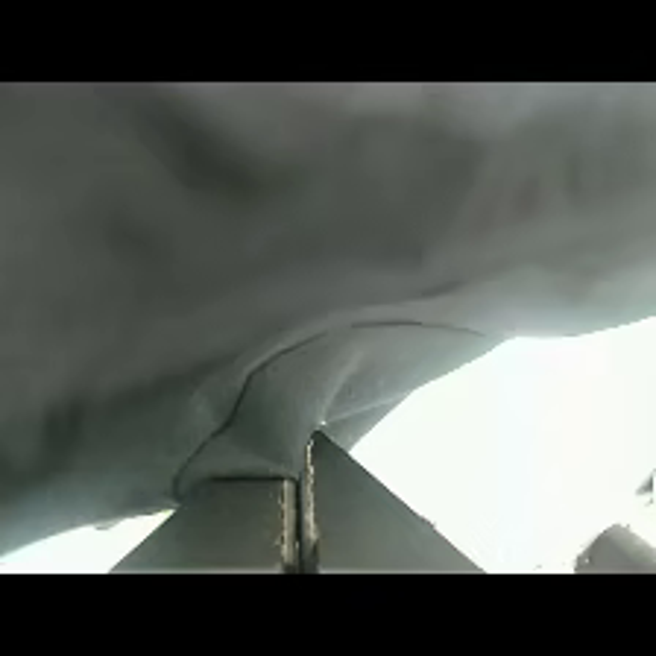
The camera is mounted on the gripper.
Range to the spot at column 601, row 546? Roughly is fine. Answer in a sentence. By my estimate, the spot at column 601, row 546 is 71 centimeters from the camera.
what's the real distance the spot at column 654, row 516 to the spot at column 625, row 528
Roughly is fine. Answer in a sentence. The Euclidean distance from the spot at column 654, row 516 to the spot at column 625, row 528 measures 12 centimeters.
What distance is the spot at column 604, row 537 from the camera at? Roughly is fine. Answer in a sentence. From the viewpoint of this photo, the spot at column 604, row 537 is 71 centimeters away.
